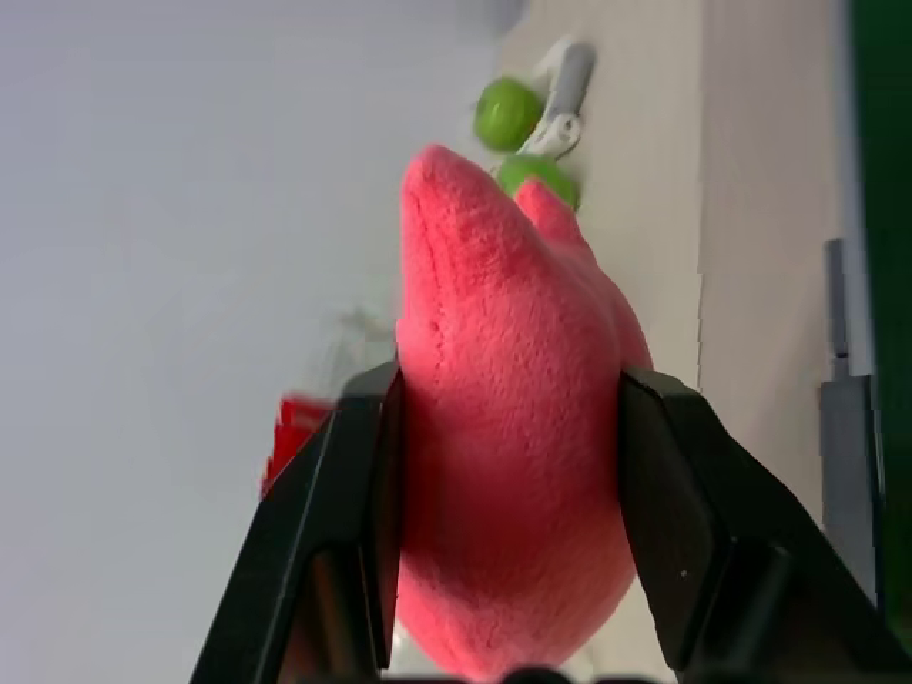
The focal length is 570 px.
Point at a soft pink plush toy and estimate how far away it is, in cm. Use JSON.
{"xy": [517, 335], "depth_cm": 8.1}
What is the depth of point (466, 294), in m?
0.083
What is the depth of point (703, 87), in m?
0.340
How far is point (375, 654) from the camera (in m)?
0.068
